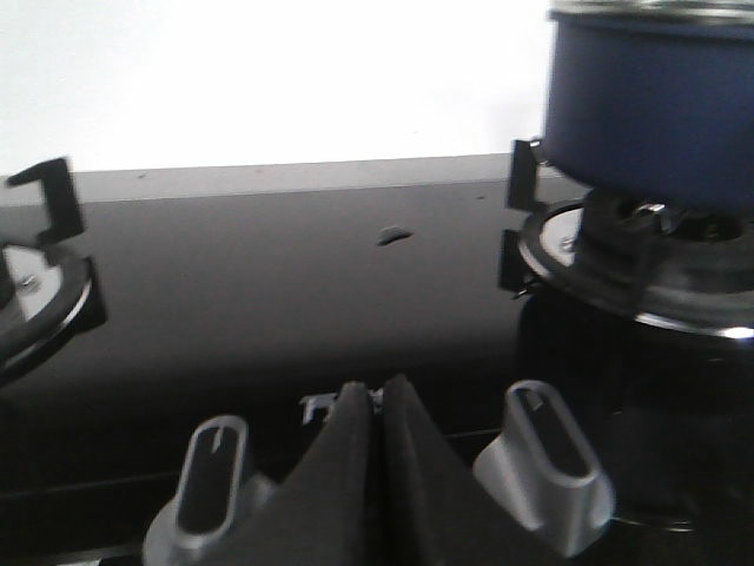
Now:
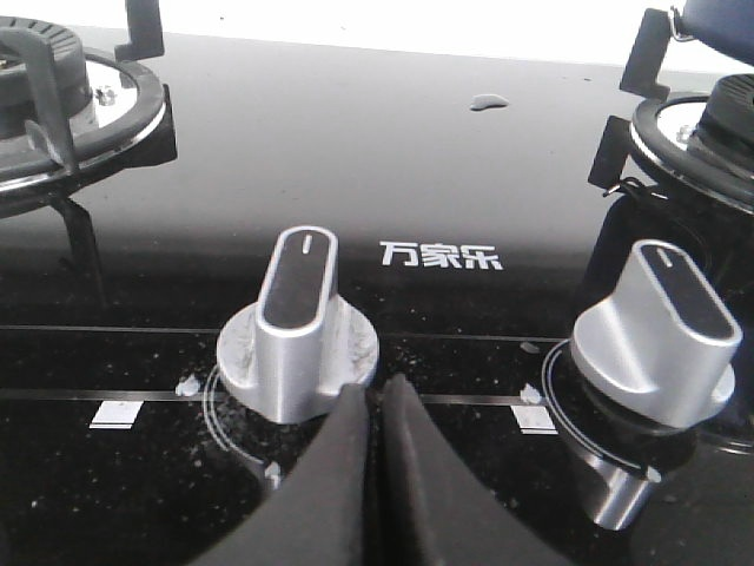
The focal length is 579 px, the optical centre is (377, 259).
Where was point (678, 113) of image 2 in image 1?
[559, 224]
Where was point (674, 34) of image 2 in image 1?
[540, 162]
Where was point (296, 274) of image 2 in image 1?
[206, 477]
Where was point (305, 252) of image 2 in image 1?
[214, 453]
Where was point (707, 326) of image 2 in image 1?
[569, 466]
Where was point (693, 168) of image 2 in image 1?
[575, 280]
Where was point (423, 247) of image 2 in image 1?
hidden
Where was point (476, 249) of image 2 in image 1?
hidden
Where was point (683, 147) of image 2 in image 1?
[567, 258]
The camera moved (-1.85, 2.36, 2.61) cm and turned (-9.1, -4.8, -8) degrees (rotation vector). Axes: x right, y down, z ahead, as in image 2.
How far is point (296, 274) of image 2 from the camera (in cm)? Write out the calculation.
Same point in image 1: (206, 477)
Lens distortion: small
Without the rotation = (206, 477) rotated by (9.1, 4.8, 8) degrees = (243, 353)
Parallax in y = 353 - 274 = 79 px
Pixels from centre = 353 - 259 = 94 px
Depth = (focal length * move down - pixels from centre * move ahead) / parallax = (579 * 2.36 - 94 * 2.61) / 79 = (1366.44 - 245.34) / 79 = 1121.1 / 79 = 14.2 cm
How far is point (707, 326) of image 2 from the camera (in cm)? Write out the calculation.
Same point in image 1: (569, 466)
Lens distortion: small
Without the rotation = (569, 466) rotated by (9.1, 4.8, 8) degrees = (590, 399)
Parallax in x = 590 - 707 = -117 px
Pixels from centre = 590 - 377 = 213 px
Depth = (focal length * move right - pixels from centre * move ahead) / parallax = (579 * (-1.85) - 213 * 2.61) / (-117) = (-1071.15 - 555.93) / (-117) = -1627.08 / (-117) = 13.9 cm
